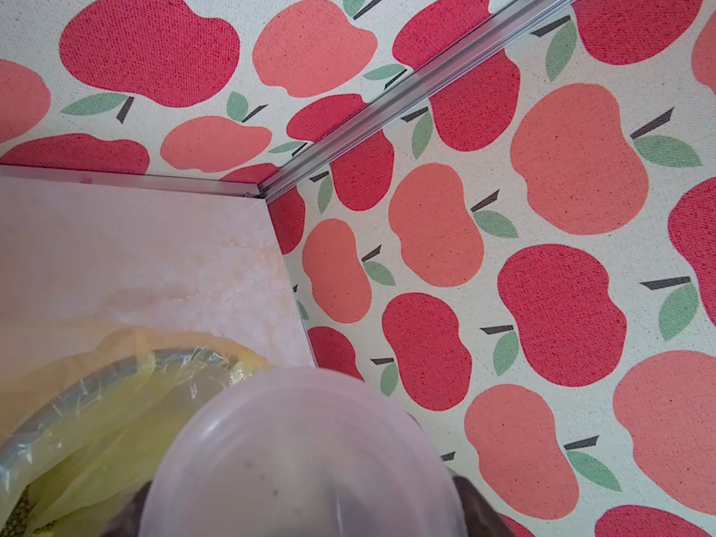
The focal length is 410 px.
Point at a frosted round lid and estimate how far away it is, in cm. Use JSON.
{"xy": [301, 536], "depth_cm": 7.8}
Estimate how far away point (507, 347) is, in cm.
60.8
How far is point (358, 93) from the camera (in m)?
0.636
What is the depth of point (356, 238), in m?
0.745
